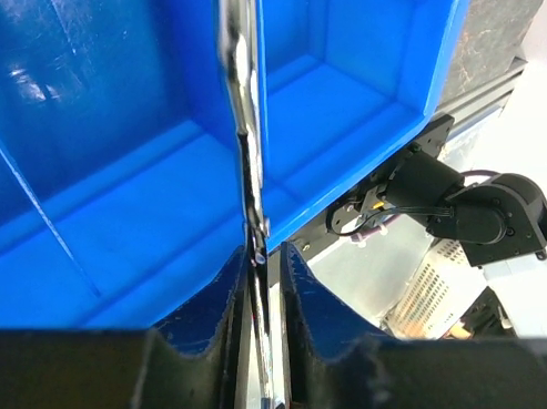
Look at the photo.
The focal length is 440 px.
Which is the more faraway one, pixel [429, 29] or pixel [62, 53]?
pixel [429, 29]
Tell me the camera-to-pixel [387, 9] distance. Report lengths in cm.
19.3
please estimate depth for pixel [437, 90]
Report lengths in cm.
20.5
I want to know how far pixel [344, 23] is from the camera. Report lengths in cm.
21.4
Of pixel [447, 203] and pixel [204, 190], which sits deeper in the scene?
pixel [447, 203]
